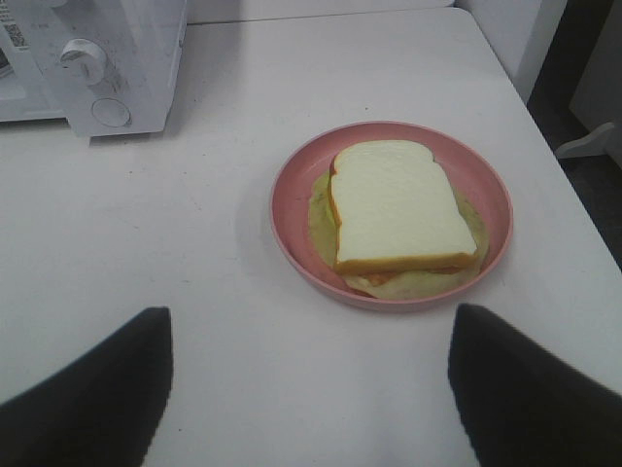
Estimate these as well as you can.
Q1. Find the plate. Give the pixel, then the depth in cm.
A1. (x=293, y=199), 45.6 cm

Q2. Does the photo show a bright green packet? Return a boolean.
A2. false

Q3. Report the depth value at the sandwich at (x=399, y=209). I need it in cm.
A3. about 39.1 cm

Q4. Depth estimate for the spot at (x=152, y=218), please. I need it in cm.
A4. about 46.1 cm

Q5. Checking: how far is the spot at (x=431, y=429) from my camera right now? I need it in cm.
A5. about 33.1 cm

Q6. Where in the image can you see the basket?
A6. can't see any basket

